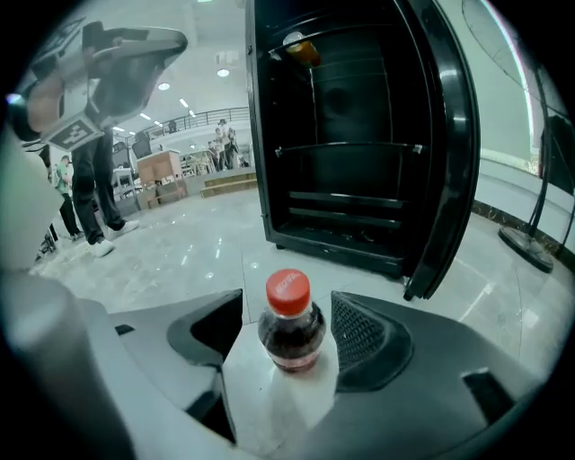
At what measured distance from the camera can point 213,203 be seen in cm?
112.6

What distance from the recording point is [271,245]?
16.47 inches

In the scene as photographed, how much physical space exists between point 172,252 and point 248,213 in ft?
1.408

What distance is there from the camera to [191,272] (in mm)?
318

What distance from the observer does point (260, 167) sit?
324 millimetres

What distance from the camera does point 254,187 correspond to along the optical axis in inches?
67.46

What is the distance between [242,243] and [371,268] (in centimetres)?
38.5

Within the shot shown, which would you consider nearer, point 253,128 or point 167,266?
point 253,128

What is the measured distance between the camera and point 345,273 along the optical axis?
0.916 ft

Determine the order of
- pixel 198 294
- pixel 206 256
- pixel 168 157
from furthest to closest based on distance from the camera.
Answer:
pixel 168 157 → pixel 206 256 → pixel 198 294

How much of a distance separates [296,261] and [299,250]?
0.034 metres

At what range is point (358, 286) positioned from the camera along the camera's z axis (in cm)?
24.1

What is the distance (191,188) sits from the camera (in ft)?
6.610

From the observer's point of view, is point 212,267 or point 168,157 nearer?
point 212,267

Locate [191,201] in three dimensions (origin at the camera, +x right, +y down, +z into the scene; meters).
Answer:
(-1.139, -0.309, 1.424)

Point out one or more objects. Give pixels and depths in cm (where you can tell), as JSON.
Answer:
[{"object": "open black fridge", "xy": [359, 135]}, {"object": "soda bottle", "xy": [294, 338]}, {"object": "grey marble floor", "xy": [171, 255], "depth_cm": 39.7}]

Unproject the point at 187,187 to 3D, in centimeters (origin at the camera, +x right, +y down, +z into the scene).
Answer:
(-170.6, -69.0, 197.9)
